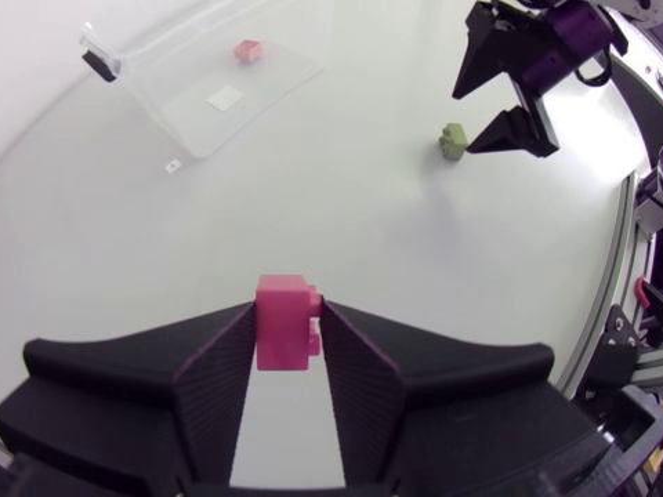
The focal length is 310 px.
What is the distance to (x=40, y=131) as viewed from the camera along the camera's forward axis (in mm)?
361

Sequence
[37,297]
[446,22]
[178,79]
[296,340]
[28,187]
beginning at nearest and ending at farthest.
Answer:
1. [296,340]
2. [178,79]
3. [37,297]
4. [28,187]
5. [446,22]

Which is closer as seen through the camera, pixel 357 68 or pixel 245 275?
pixel 245 275

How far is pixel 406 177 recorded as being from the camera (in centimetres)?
33.7

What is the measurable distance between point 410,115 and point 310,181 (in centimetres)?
16.6

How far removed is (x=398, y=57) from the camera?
41.3 centimetres

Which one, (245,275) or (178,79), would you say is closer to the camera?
(178,79)

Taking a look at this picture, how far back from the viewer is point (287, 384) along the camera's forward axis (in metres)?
0.26

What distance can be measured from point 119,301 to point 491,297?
15.36 inches

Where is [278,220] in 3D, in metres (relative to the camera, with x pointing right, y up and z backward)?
(-0.054, 0.029, -0.314)

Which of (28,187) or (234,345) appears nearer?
(234,345)

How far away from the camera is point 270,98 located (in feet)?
1.21

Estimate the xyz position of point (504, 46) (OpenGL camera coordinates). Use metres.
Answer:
(0.141, 0.149, -0.177)

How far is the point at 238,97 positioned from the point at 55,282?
1.075 ft

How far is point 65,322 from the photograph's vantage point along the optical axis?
10.26 inches

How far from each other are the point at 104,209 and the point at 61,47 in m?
0.38

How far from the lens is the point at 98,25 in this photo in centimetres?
27.7

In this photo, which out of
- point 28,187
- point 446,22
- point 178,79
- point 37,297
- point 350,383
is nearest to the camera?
point 350,383

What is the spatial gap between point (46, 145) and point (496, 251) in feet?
2.27

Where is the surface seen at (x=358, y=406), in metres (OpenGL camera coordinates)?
(0.007, -0.037, -0.067)

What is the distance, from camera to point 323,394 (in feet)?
0.85

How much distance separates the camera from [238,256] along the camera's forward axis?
0.981 feet

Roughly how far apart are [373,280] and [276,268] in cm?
9.3
